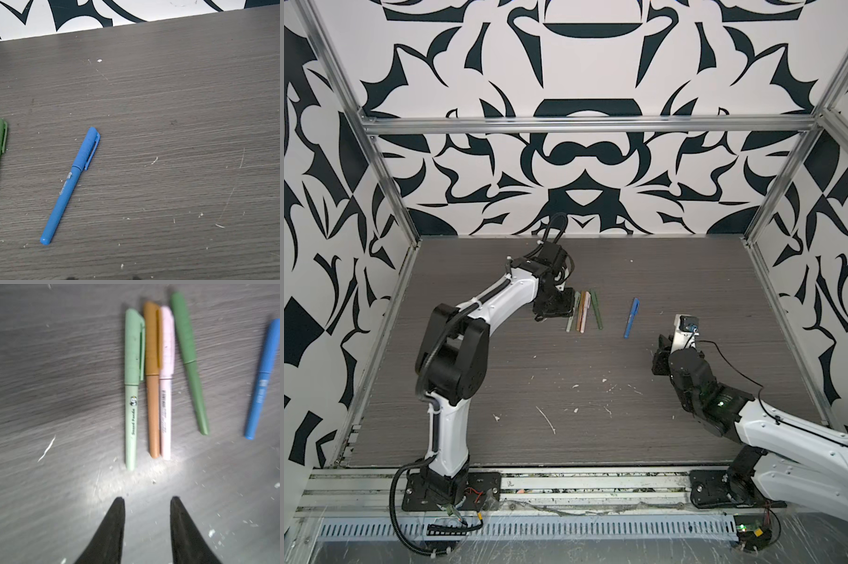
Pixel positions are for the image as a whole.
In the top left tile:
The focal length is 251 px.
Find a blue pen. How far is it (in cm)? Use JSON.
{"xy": [70, 186], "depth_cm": 26.7}
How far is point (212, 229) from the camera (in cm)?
23.0
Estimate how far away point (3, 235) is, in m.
0.253
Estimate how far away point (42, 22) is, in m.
0.525
